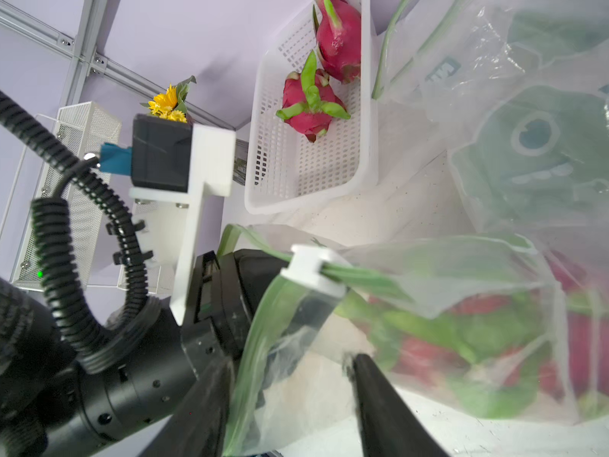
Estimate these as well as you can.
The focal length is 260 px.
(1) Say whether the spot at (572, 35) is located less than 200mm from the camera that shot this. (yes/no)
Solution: no
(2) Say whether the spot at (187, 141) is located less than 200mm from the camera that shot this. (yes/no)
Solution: yes
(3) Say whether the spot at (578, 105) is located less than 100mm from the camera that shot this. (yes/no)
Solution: no
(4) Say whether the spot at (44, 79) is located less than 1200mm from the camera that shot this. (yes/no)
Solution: yes
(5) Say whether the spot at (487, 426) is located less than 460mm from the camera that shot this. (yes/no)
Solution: yes
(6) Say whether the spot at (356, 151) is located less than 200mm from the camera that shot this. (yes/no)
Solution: no
